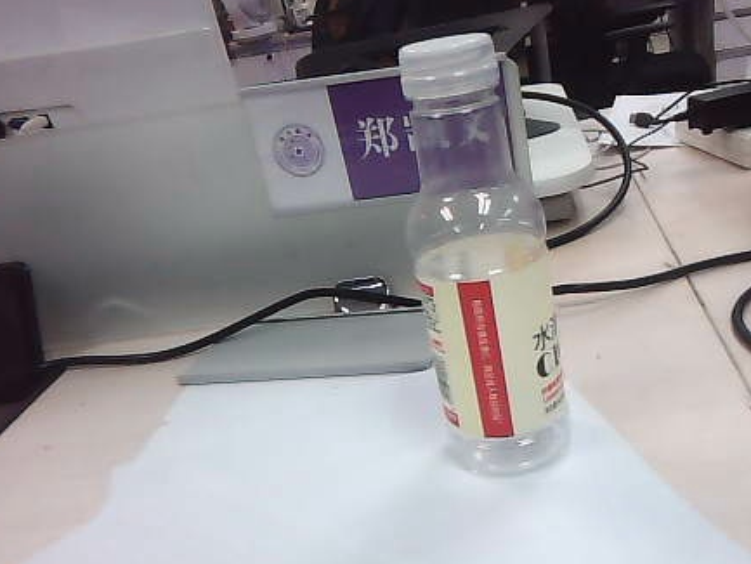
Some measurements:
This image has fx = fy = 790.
In reality, the bottle @ (481, 269) is 2.4 inches wide.
The depth at the bottle @ (481, 269) is 13.6 inches.
Tip to tip, the bottle @ (481, 269) measures about 7.9 inches.
